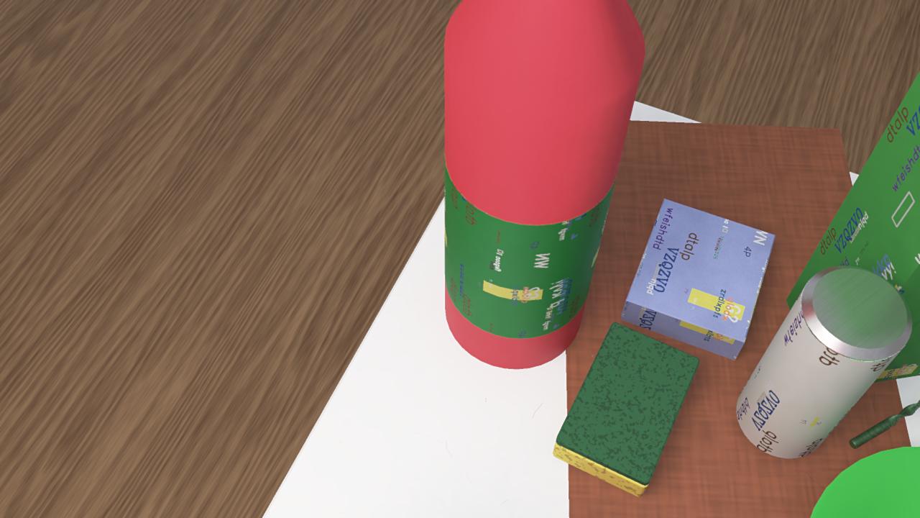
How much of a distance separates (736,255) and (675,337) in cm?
6.6

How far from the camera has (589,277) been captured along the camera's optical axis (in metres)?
0.543

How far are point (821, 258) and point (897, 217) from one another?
8.7 centimetres

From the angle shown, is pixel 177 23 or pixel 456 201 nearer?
pixel 456 201

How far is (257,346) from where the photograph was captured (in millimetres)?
1471

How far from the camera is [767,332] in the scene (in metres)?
0.610

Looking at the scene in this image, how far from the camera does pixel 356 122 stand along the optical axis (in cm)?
171.7

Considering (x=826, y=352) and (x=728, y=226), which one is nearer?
(x=826, y=352)

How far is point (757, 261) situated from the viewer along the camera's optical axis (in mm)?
609

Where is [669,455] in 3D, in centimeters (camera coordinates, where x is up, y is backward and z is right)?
(-11.5, -56.4, 12.3)

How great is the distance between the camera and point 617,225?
2.143 feet

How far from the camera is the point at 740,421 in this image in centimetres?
56.7

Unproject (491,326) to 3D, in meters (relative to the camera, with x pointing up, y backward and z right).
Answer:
(-0.039, -0.555, 0.018)

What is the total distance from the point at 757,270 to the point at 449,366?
20.3cm

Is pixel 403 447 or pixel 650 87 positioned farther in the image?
pixel 650 87

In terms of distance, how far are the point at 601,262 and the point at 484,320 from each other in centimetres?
12.1

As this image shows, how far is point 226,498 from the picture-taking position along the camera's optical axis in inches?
52.77
